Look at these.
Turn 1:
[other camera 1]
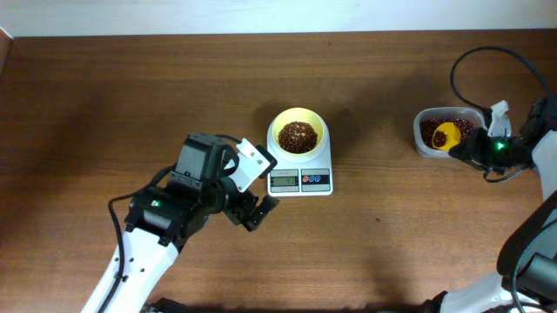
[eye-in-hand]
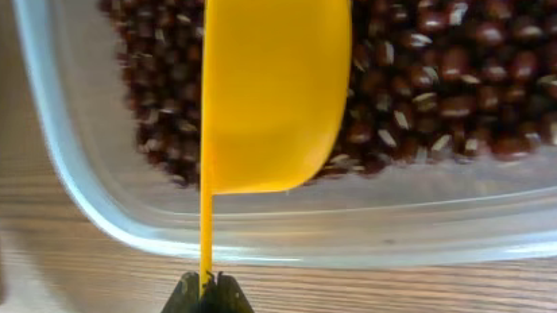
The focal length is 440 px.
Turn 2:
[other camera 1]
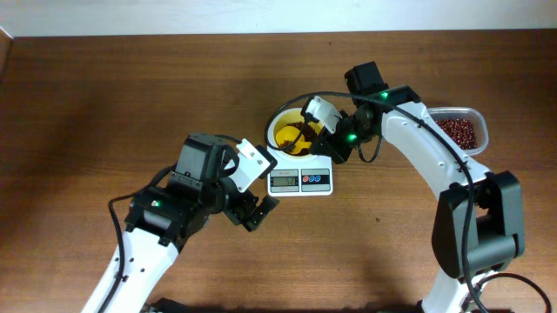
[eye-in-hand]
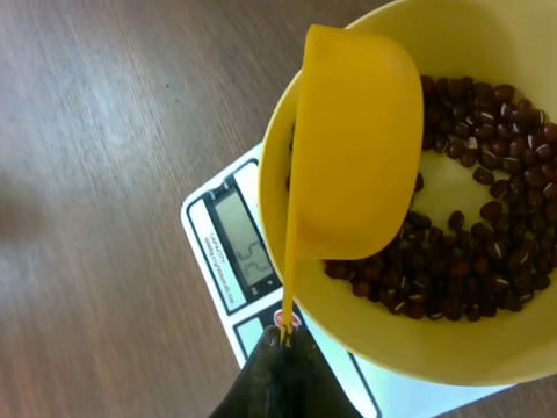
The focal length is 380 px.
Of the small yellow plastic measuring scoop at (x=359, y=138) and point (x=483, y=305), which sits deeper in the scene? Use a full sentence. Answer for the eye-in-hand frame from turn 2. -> Of the small yellow plastic measuring scoop at (x=359, y=138) and point (x=483, y=305), the more remote from the camera is point (x=483, y=305).
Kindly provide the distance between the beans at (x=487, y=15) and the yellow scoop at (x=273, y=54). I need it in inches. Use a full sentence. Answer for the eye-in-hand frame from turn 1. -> The estimated distance from the yellow scoop at (x=273, y=54) to the beans at (x=487, y=15) is 2.0 inches.
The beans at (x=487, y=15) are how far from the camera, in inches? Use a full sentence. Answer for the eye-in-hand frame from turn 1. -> Relative to the camera, the beans at (x=487, y=15) sit at a depth of 4.2 inches.
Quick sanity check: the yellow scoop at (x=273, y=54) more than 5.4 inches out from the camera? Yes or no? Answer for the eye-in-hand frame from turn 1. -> No
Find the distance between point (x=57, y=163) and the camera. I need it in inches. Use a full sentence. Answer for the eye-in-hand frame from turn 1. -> The camera's distance to point (x=57, y=163) comes out to 5.1 inches.
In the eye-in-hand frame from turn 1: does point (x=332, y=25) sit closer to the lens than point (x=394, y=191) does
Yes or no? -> Yes
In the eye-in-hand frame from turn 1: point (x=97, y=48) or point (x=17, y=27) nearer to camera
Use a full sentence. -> Of point (x=17, y=27) and point (x=97, y=48), the one nearer the lens is point (x=97, y=48).
